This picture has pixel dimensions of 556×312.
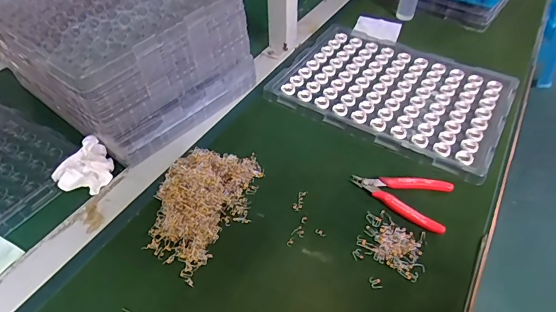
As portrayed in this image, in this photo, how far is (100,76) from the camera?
42.8 cm

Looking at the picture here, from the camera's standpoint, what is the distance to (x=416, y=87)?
2.088 ft

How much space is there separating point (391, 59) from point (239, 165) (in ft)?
1.18

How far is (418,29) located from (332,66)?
0.881ft

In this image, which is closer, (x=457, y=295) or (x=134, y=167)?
(x=457, y=295)

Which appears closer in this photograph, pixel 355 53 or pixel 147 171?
pixel 147 171

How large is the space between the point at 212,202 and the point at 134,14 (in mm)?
281

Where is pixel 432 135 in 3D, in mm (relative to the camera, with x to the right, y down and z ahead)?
(223, -29, 566)

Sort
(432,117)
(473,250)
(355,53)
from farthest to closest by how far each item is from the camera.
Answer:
(355,53)
(432,117)
(473,250)

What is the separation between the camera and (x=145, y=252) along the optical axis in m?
0.44

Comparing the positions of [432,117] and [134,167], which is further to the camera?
[432,117]

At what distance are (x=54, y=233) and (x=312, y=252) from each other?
30.4 centimetres

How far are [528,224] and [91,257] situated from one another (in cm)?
136.1

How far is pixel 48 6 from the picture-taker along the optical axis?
578 millimetres

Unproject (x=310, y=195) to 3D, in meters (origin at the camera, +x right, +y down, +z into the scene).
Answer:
(0.041, 0.051, 0.495)

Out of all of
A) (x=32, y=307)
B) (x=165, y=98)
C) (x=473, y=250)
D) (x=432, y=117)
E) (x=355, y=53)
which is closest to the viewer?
(x=32, y=307)

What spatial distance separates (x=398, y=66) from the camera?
68.2 centimetres

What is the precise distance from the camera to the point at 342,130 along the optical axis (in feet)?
1.93

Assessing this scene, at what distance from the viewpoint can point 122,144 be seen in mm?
512

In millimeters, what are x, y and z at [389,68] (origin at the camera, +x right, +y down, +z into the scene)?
(193, -151, 677)

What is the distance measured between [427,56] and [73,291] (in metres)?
0.65

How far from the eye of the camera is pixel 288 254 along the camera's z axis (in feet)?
1.44

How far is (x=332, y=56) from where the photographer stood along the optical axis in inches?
27.84
